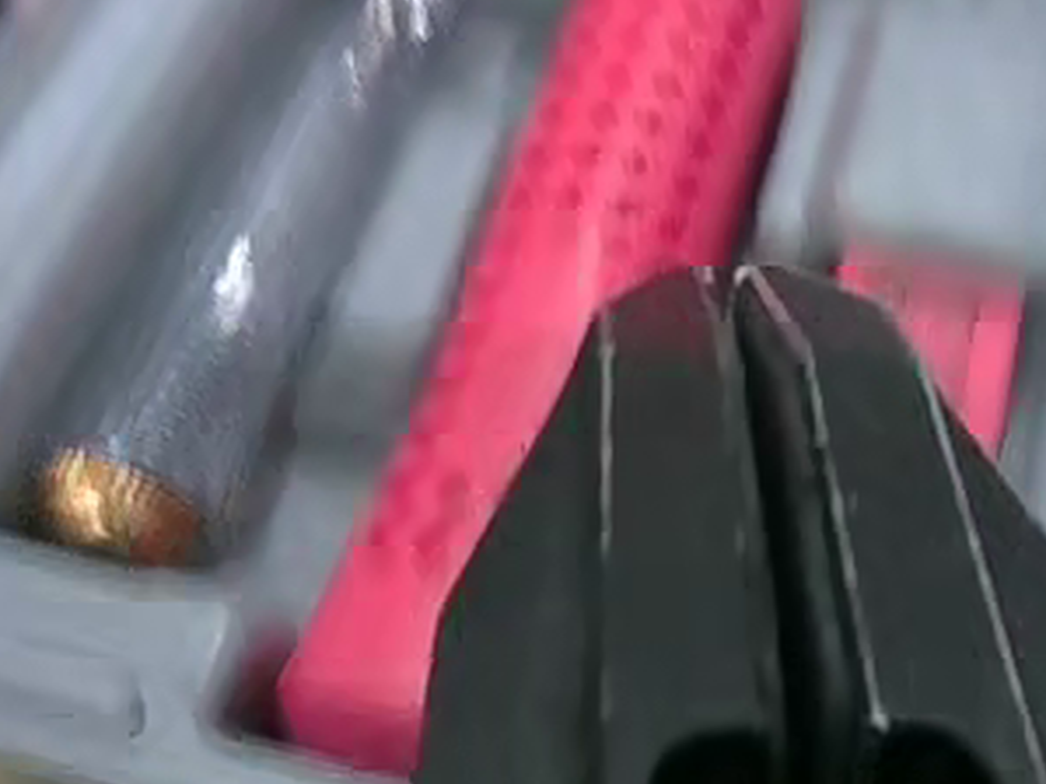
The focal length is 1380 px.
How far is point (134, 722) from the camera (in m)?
0.091
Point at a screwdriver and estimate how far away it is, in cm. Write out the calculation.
Position in the image: (631, 176)
Edges: (527, 124), (742, 216)
Apparent size = √((742 - 527)² + (216 - 124)²) = 234 px
Real size ≈ 2.0 cm
Distance from the camera = focal length · real size / apparent size = 1380 · 2.0 / 234 = 11.8 cm
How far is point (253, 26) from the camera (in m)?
0.133
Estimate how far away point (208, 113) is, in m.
0.128
